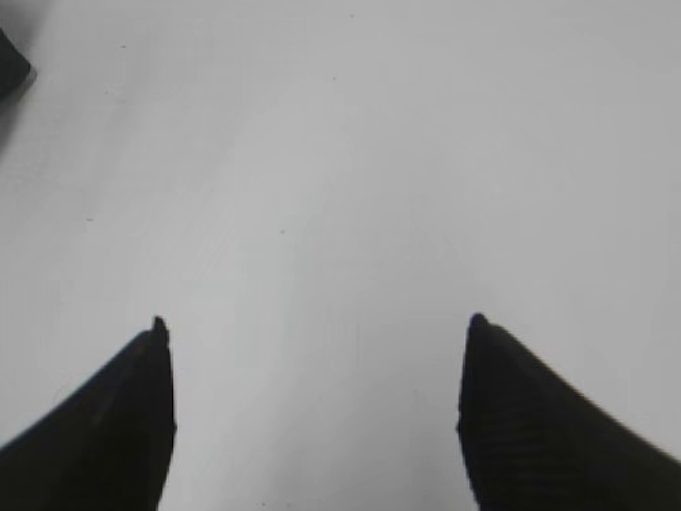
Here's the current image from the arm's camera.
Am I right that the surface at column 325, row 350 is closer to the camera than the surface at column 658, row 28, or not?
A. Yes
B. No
A
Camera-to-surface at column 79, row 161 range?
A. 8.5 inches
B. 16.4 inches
B
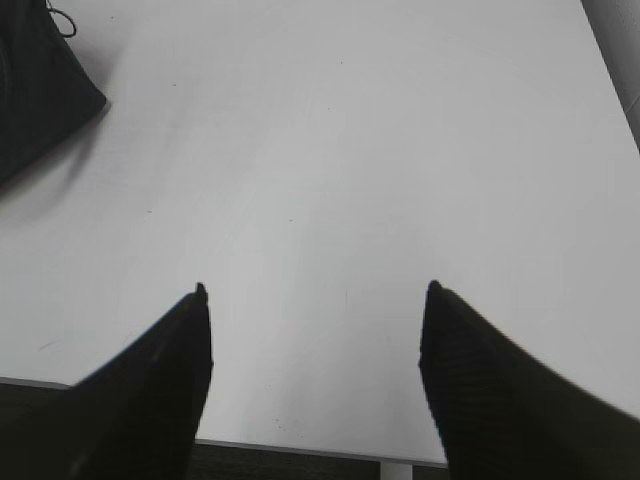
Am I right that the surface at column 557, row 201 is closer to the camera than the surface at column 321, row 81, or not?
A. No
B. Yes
B
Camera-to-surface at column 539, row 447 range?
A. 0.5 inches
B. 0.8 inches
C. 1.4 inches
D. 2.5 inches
D
